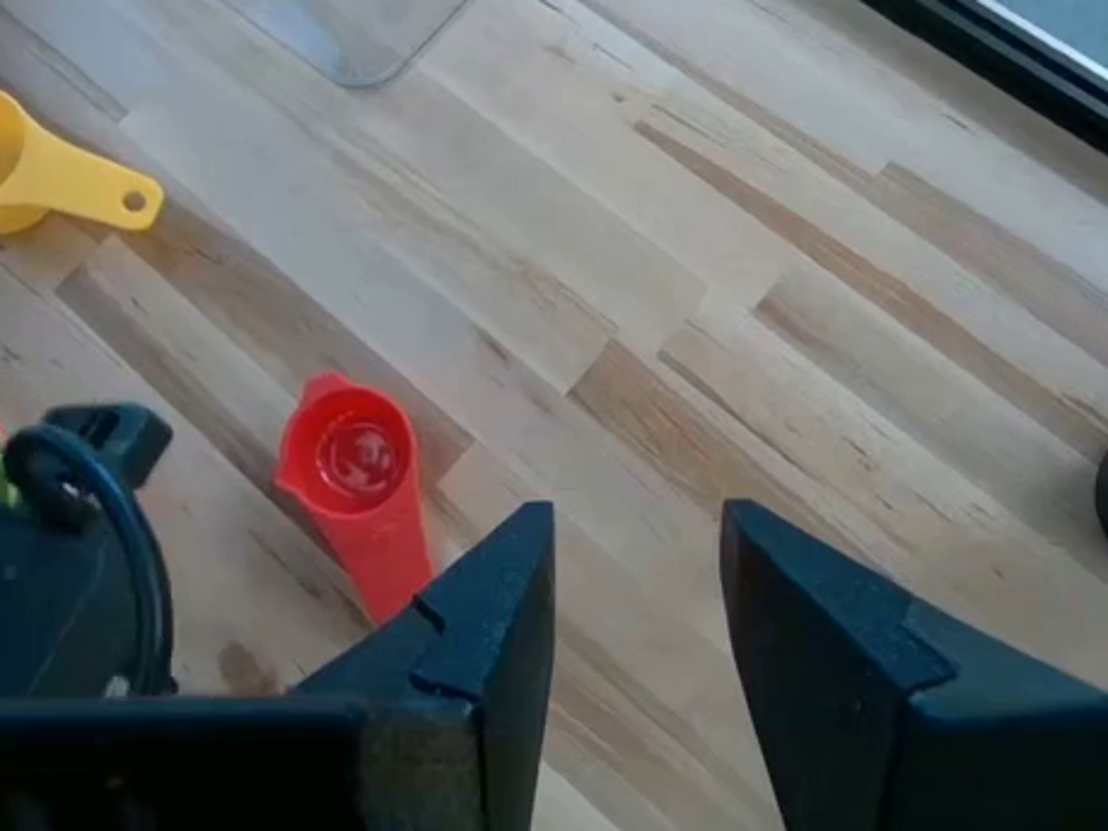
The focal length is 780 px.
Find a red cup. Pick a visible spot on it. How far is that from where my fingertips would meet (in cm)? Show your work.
Where the fingertips would meet: at (651, 534), depth ≈ 10.9 cm
Red cup: at (351, 445), depth ≈ 37.6 cm
Ahead = object depth − fingertip depth = 37.6 − 10.9 = 26.7 cm
Right of the fingertips ≈ -11.8 cm
Down from the fingertips ≈ 0.3 cm
Total distance = √(ahead² + right² + down²) = √(26.7² + (-11.8)² + 0.3²) = 29.2 cm
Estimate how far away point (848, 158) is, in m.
0.409
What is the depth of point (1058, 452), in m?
0.366
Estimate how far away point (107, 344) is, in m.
0.408
